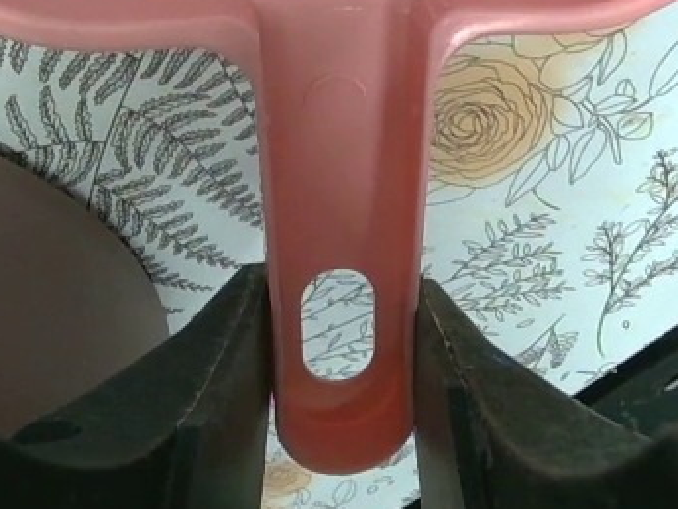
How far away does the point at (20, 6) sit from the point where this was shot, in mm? 101 mm
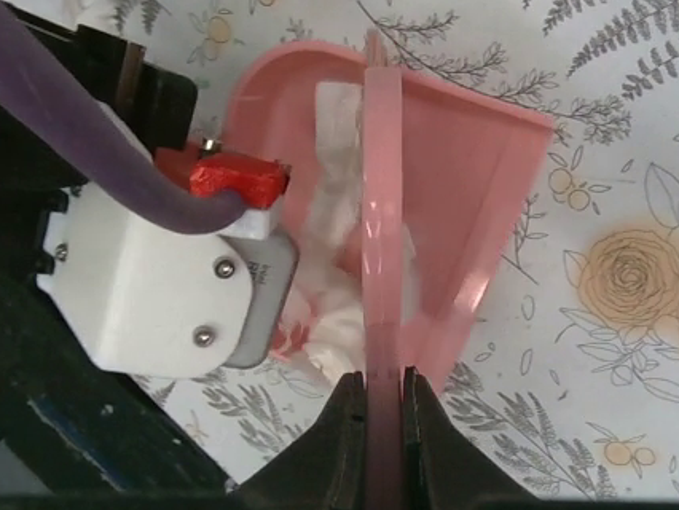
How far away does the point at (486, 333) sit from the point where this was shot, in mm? 271 mm
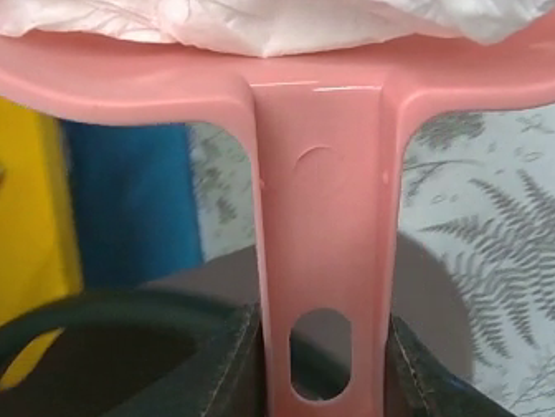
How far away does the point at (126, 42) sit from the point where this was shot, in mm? 127 mm
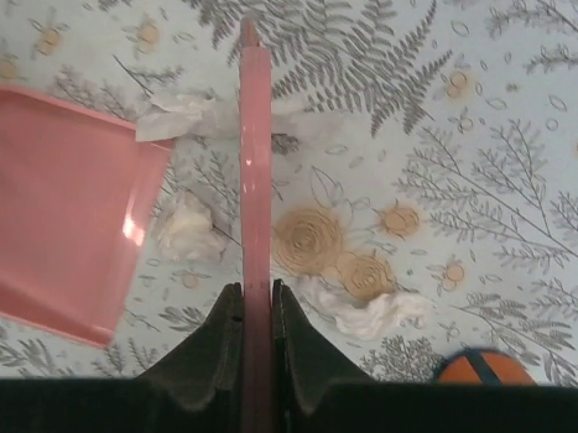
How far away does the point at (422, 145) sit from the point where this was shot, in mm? 280 mm
